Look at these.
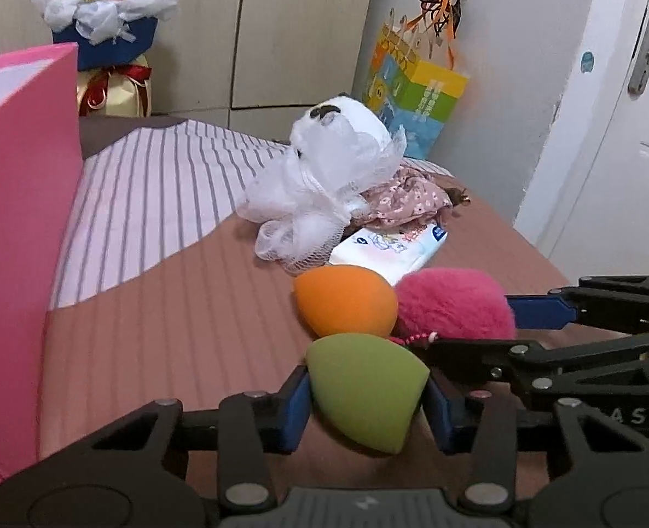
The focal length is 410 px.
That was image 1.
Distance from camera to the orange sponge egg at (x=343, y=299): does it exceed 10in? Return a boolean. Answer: false
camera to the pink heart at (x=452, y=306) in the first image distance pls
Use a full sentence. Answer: As far as I can tell, the pink heart at (x=452, y=306) in the first image is 6.9in from the camera.
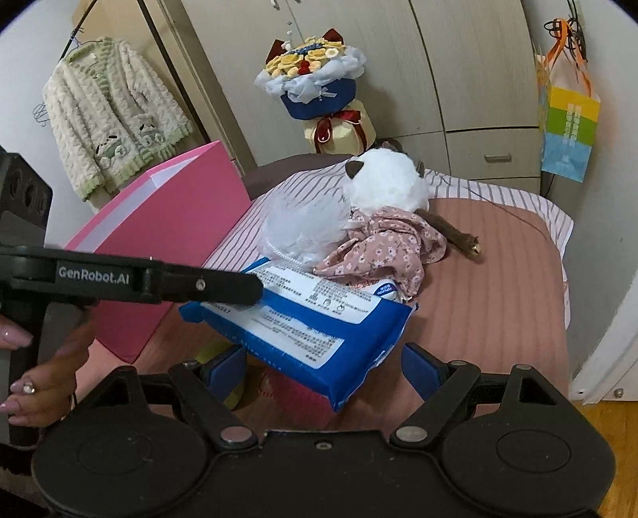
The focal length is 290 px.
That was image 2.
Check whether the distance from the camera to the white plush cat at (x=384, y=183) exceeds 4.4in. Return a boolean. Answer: true
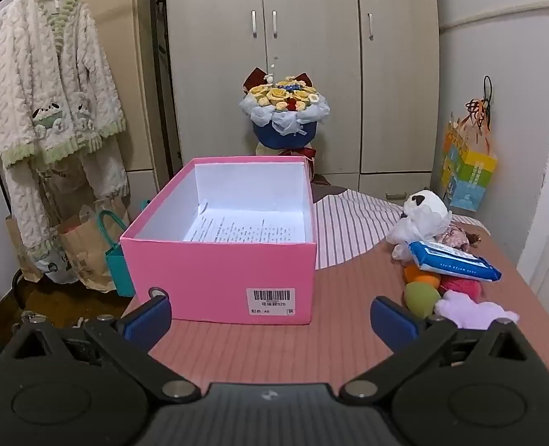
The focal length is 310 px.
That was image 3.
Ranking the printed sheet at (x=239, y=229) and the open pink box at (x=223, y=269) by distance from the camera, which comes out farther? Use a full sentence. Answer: As for the printed sheet at (x=239, y=229) and the open pink box at (x=223, y=269), the farther away is the printed sheet.
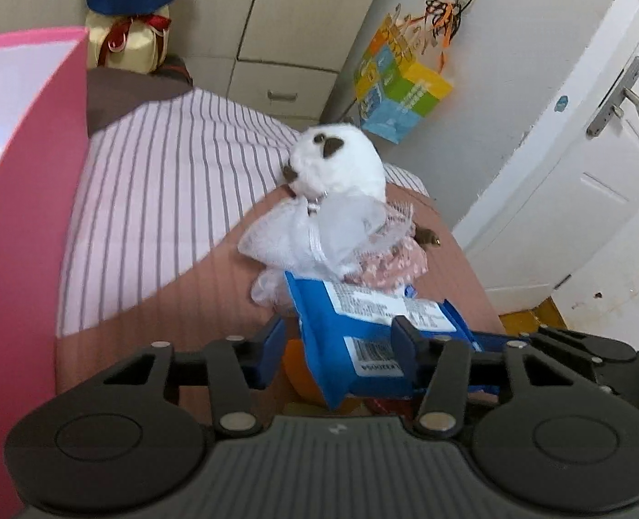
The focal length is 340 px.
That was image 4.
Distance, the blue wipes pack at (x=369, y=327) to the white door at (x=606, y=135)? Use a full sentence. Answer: A string stretched from the blue wipes pack at (x=369, y=327) to the white door at (x=606, y=135) would measure 29.8in.
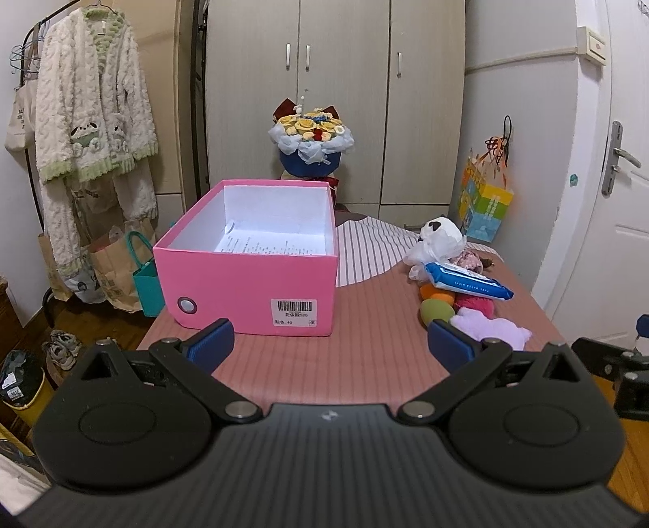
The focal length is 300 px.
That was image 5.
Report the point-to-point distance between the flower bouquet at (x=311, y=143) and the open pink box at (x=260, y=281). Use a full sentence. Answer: Measured in 3D, the distance from the flower bouquet at (x=311, y=143) to the open pink box at (x=260, y=281) is 25.0in.
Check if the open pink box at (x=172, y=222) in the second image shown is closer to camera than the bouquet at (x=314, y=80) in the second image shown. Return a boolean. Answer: true
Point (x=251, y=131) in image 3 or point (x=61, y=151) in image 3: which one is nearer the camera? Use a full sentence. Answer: Of the two, point (x=251, y=131) in image 3 and point (x=61, y=151) in image 3, the one nearest the camera is point (x=61, y=151) in image 3.
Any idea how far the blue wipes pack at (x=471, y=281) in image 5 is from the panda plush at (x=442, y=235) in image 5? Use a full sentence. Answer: As the crow flies, the blue wipes pack at (x=471, y=281) in image 5 to the panda plush at (x=442, y=235) in image 5 is 4.0in.
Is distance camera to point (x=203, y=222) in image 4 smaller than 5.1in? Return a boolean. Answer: false
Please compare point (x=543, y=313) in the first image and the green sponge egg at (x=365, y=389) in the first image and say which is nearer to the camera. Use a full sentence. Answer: Measured from the camera, the closer of point (x=543, y=313) in the first image and the green sponge egg at (x=365, y=389) in the first image is the green sponge egg at (x=365, y=389) in the first image.
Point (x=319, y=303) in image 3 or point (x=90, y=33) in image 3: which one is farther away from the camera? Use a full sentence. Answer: Between point (x=319, y=303) in image 3 and point (x=90, y=33) in image 3, the one lying at greater depth is point (x=90, y=33) in image 3.
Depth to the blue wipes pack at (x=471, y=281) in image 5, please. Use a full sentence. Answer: In camera coordinates, the blue wipes pack at (x=471, y=281) in image 5 has a depth of 14.0in.
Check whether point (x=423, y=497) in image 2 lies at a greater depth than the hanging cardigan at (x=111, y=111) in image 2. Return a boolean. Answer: false
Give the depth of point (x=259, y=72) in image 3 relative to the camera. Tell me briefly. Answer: Measured from the camera, point (x=259, y=72) in image 3 is 35.1in away.
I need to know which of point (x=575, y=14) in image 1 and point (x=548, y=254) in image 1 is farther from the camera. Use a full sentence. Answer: Measured from the camera, the farther of point (x=575, y=14) in image 1 and point (x=548, y=254) in image 1 is point (x=548, y=254) in image 1.
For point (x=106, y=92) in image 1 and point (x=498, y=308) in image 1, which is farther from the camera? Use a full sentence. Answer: Of the pair point (x=106, y=92) in image 1 and point (x=498, y=308) in image 1, the one farther out is point (x=106, y=92) in image 1.
